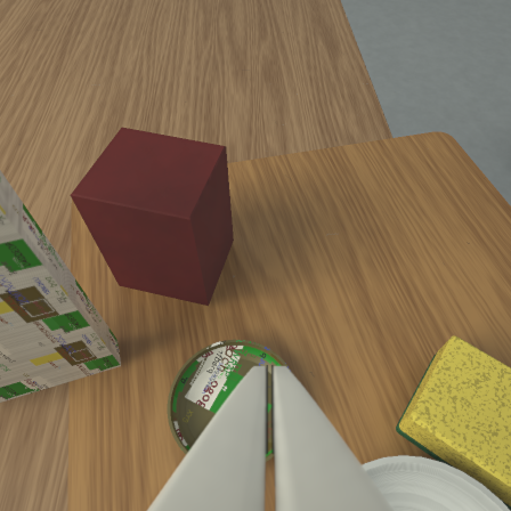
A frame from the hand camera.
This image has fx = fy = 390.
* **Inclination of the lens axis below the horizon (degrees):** 53°
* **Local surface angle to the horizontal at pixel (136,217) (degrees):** 90°
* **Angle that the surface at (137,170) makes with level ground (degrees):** 0°
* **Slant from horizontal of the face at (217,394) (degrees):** 0°
